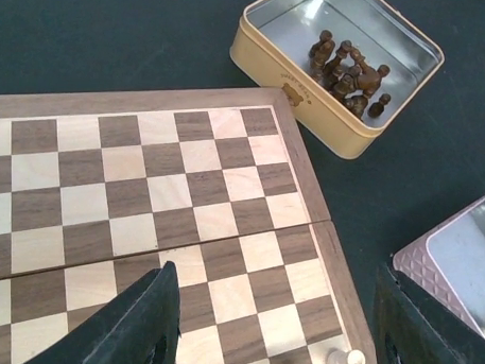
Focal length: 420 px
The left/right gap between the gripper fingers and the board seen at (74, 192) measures 149 millimeters left.
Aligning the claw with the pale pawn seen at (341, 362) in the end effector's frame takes 42 millimeters right and 183 millimeters down.
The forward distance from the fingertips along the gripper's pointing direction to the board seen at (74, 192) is 183 millimeters.
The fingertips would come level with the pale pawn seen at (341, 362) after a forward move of 120 millimeters.
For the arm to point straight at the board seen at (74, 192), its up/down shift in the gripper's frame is 88 millimeters down.
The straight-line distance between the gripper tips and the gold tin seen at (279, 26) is 437 millimeters.
